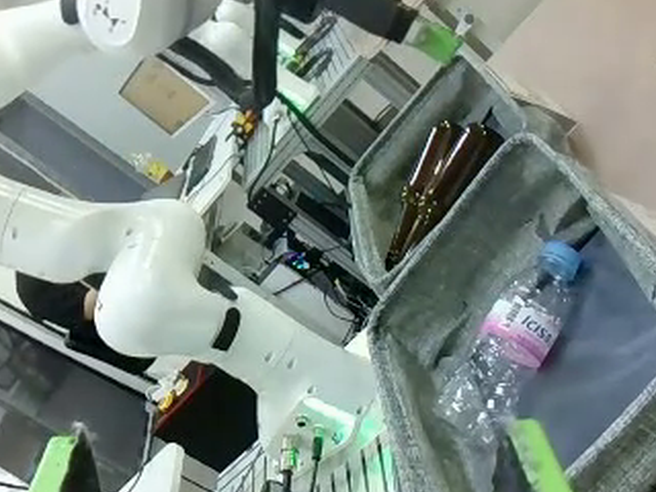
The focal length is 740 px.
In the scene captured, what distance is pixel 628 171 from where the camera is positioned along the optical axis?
0.62 metres

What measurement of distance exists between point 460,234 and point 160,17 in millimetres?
307

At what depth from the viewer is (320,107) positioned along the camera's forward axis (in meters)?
2.24

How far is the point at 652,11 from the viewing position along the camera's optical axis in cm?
72.3

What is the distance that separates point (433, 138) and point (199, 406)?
168.7cm

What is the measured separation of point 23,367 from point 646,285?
458.9cm

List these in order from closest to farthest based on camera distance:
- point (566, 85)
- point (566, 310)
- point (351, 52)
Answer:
point (566, 310) < point (566, 85) < point (351, 52)

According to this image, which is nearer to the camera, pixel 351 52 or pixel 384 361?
pixel 384 361

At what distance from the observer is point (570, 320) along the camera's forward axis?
565mm

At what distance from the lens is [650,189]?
579 mm

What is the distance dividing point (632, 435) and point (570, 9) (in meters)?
0.69

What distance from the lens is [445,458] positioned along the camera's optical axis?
530 millimetres

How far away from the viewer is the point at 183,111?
11.087 ft

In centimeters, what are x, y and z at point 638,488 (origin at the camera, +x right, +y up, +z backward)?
(16.9, -13.0, -36.6)

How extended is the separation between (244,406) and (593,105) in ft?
6.06

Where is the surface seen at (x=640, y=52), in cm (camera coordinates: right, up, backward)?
(32.2, 19.7, -70.3)

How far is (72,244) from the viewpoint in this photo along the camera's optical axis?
0.86 meters

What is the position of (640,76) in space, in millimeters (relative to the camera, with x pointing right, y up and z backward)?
(310, 166, -681)

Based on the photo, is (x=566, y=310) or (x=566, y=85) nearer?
(x=566, y=310)

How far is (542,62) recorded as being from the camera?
88.1 cm

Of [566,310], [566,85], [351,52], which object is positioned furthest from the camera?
[351,52]

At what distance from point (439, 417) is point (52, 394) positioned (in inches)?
173.29
